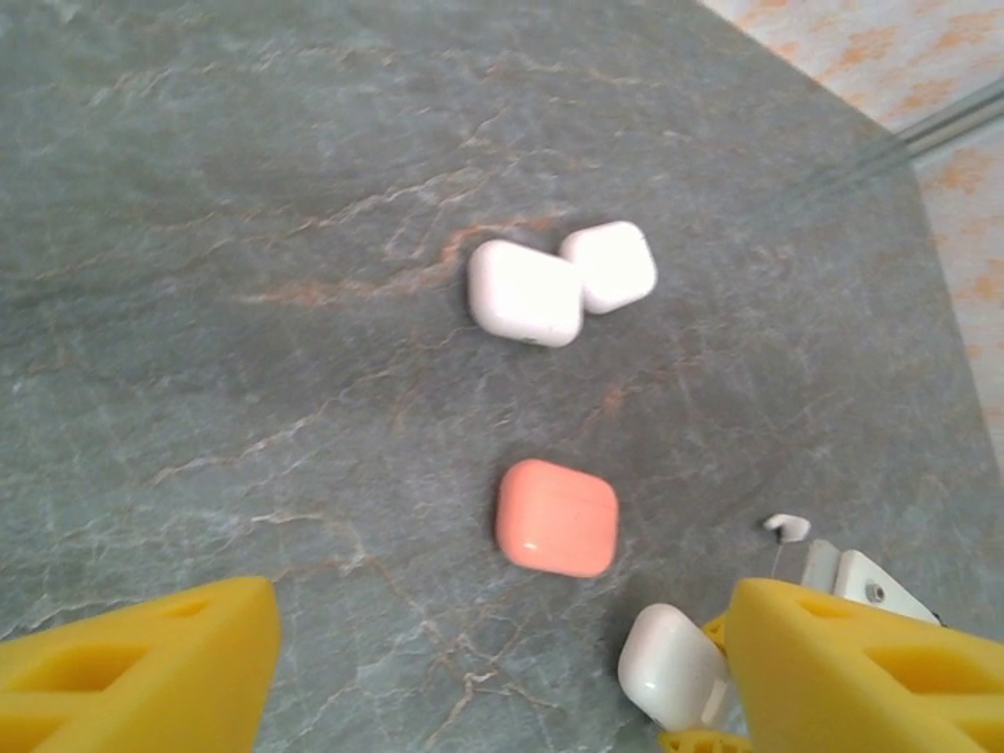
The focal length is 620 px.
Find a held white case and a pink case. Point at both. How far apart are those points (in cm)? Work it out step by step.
Held white case: pixel (673, 667), depth ≈ 26.5 cm
Pink case: pixel (557, 518), depth ≈ 25.6 cm
Difference across the image ≈ 8.4 cm
Depth difference = 26.5 − 25.6 = 0.9 cm
Straight-line distance = √(difference across the image² + depth difference²) = √(8.4² + 0.9²) = 8.4 cm
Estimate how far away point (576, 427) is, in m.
0.302
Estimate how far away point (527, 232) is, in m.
0.316
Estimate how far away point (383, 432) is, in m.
0.242
